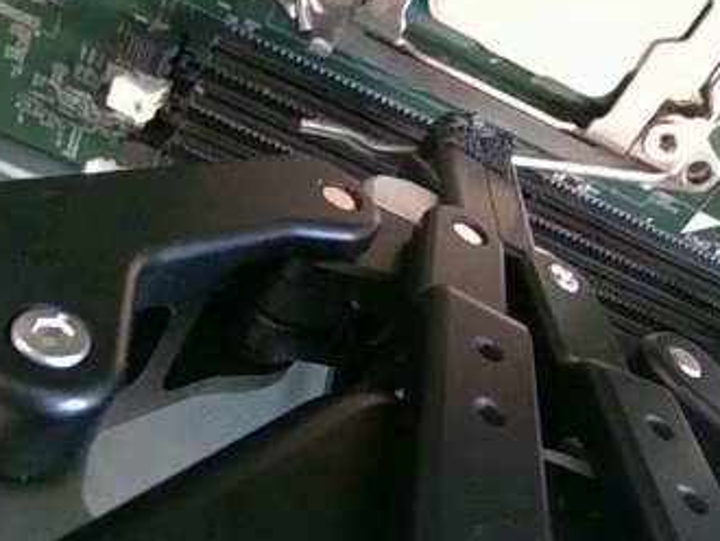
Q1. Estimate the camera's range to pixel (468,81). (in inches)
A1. Roughly 6.3 inches from the viewpoint.

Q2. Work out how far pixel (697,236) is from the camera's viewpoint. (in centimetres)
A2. The depth is 18.2 centimetres.

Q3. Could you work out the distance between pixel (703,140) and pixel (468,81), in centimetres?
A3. Roughly 4.9 centimetres in a straight line.

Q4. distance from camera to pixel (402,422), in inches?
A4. Roughly 3.4 inches from the viewpoint.

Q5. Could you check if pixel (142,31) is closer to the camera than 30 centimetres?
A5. Yes.

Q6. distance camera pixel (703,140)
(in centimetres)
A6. Approximately 16.6 centimetres.

